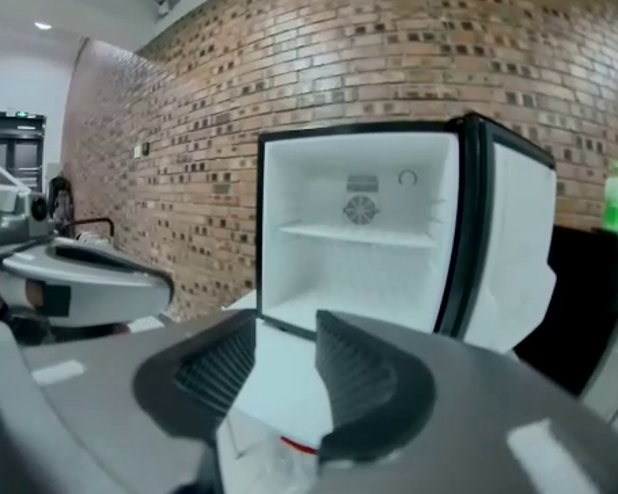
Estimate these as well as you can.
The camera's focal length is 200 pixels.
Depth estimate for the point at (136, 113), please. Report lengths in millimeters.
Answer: 1139 mm.
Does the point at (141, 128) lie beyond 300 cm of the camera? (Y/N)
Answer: N.
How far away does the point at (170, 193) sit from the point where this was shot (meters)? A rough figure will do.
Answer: 1.12 m.
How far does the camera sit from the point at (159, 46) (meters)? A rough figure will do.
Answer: 0.90 m.
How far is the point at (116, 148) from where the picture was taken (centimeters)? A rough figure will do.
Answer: 136 cm.
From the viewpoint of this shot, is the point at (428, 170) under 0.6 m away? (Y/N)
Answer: Y.
